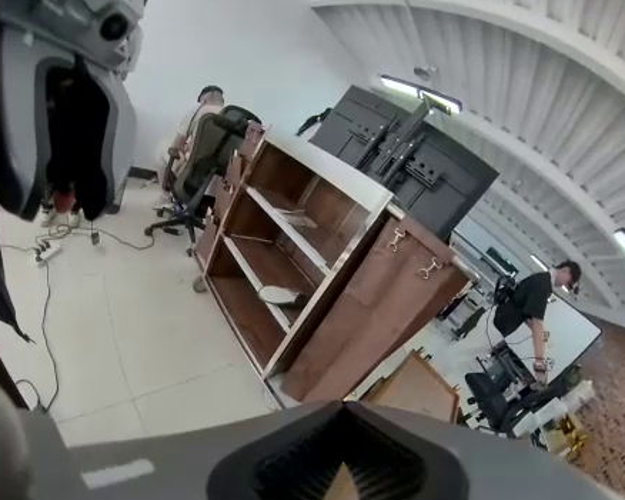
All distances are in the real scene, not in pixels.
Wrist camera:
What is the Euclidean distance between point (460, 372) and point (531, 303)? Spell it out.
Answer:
one hundred six centimetres
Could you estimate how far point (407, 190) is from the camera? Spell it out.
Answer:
one hundred twenty-seven centimetres
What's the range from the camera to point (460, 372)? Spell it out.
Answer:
one hundred sixty-six centimetres
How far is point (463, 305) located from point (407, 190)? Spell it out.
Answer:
three hundred fifty-six centimetres
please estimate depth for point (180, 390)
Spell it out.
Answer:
seventy-eight centimetres
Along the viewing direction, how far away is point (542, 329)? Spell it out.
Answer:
ninety-nine centimetres
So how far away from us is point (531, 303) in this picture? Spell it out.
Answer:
one hundred eleven centimetres
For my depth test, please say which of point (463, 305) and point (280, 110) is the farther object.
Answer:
point (463, 305)
